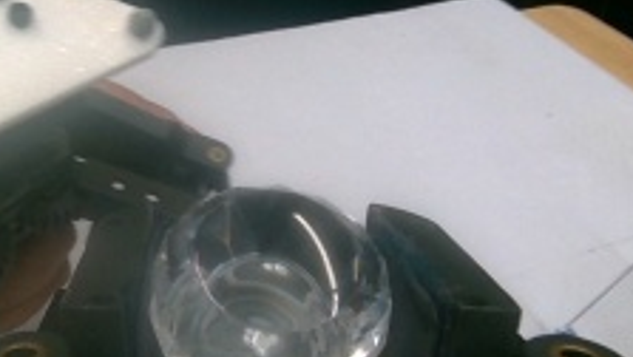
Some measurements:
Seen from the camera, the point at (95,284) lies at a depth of 7.7cm.
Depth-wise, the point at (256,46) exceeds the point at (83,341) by 41.0cm.
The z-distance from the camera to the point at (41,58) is 11.0cm.
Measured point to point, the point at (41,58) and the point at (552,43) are 49.9cm apart.
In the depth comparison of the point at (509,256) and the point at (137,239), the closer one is the point at (137,239).
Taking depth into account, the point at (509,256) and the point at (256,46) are 24.5cm apart.
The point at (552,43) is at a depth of 54.3cm.
